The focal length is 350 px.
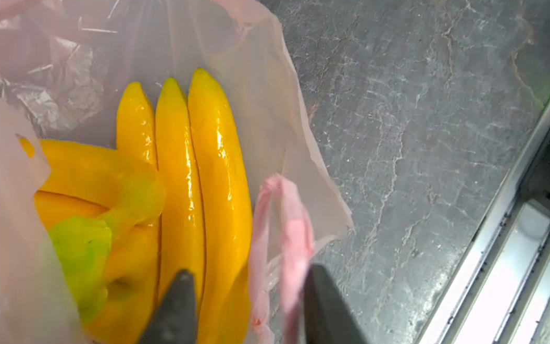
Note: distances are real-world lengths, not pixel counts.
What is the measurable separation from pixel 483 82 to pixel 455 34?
55 mm

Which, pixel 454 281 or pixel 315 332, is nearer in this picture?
pixel 315 332

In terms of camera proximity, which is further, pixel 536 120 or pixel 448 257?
pixel 536 120

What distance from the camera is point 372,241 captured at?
30.1 cm

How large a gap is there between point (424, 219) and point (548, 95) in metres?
0.175

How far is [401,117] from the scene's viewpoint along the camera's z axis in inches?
13.09

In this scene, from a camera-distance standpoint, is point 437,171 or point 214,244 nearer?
point 214,244

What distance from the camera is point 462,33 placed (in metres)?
0.362

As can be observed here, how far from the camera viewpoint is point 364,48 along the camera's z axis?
354 millimetres

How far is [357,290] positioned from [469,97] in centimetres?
19.9

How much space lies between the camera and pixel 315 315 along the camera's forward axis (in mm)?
86

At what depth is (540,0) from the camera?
1.237 ft

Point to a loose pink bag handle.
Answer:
[289,231]

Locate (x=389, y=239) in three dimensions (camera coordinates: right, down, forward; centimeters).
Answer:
(9.1, 4.8, 30.2)

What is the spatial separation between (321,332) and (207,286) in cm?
14.0

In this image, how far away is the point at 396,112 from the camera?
0.334 metres

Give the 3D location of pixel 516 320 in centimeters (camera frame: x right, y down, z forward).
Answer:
(17.5, 9.8, 29.0)

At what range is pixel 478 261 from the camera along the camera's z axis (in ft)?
0.989
